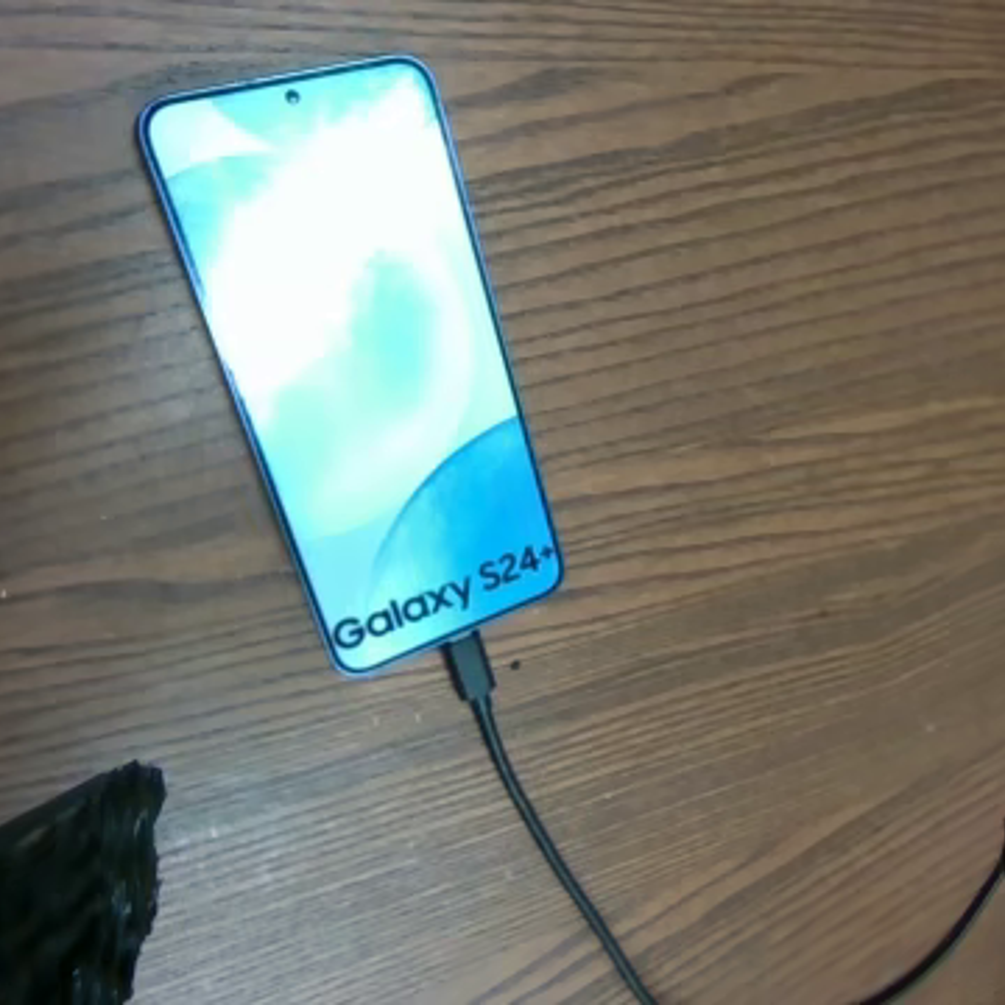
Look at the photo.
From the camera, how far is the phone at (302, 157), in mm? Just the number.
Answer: 228
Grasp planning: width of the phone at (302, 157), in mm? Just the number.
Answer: 74
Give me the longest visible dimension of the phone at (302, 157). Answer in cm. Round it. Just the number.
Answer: 16
